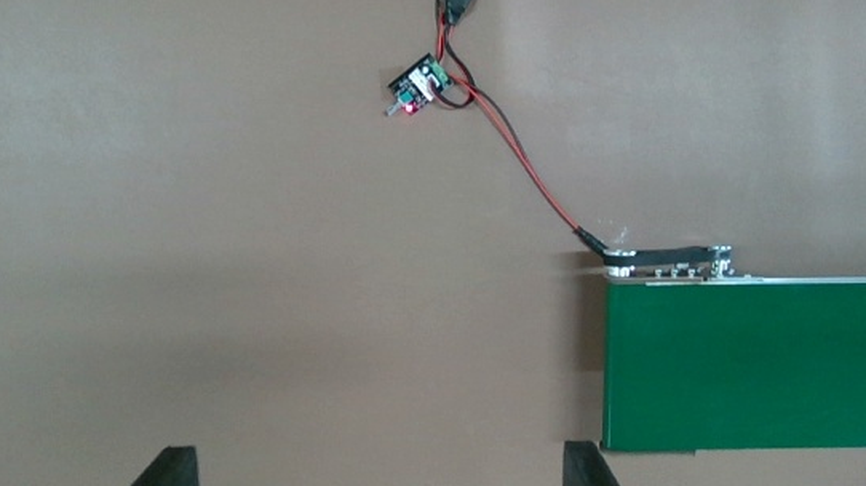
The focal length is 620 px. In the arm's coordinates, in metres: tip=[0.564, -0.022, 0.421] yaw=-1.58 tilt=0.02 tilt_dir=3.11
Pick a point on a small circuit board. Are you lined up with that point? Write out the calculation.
Small circuit board: pixel (416, 88)
Where the gripper would land: (414, 243)
Offset right in the image: about 0.005 m
Offset up in the image: about 0.144 m
Image right, in the arm's axes = (cos(yaw), sin(yaw)) = (cos(-1.58), sin(-1.58)) = (-0.009, -1.000)
Image up, in the arm's axes = (-sin(yaw), cos(yaw)) = (1.000, -0.009)
Move = offset right * image right + offset up * image up = 0.005 * (-0.009, -1.000) + 0.144 * (1.000, -0.009) = (0.144, -0.006) m
Goal = tip + move = (0.564, -0.022) + (0.144, -0.006) = (0.708, -0.028) m
Length of the move = sqrt(0.144^2 + (-0.006)^2) = 0.144 m
Lined up (within 0.02 m)? 0.144 >= 0.02, so no
